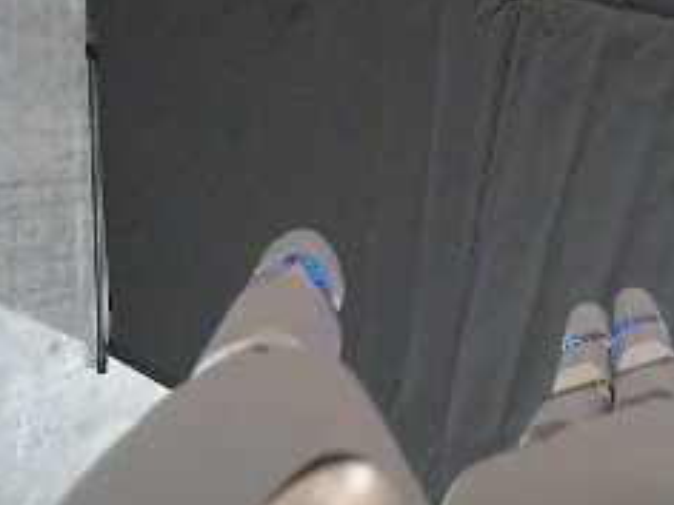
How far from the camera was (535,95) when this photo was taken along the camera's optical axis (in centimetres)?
75.4

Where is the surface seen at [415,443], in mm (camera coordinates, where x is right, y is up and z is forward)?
(128, -274, 988)

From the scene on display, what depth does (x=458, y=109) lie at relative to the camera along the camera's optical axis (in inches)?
32.15

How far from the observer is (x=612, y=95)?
27.64 inches

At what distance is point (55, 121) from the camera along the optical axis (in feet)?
4.002

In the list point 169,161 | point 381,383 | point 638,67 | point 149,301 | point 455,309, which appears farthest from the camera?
point 149,301

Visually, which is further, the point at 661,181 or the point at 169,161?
the point at 169,161

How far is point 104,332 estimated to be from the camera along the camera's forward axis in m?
1.417

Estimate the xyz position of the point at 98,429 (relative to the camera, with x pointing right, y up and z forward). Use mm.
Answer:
(-490, -350, 1525)

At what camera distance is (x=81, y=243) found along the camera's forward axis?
4.404 ft

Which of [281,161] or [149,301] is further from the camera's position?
[149,301]

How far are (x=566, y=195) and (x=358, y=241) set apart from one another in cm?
33.1

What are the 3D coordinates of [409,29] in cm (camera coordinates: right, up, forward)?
(10.0, 27.0, 82.8)

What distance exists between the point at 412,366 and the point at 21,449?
82.2 cm

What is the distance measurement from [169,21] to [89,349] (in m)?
0.666

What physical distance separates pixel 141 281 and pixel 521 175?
79.3 cm

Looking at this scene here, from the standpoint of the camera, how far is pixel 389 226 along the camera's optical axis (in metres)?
0.929

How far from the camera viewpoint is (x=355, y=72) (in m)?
0.899

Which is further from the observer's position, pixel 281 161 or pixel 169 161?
pixel 169 161

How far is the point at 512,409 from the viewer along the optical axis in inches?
34.58

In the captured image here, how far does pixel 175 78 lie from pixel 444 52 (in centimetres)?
49.7

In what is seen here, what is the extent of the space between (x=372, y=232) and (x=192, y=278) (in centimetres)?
40.5

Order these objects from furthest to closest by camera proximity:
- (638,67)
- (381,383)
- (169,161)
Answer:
(169,161)
(381,383)
(638,67)
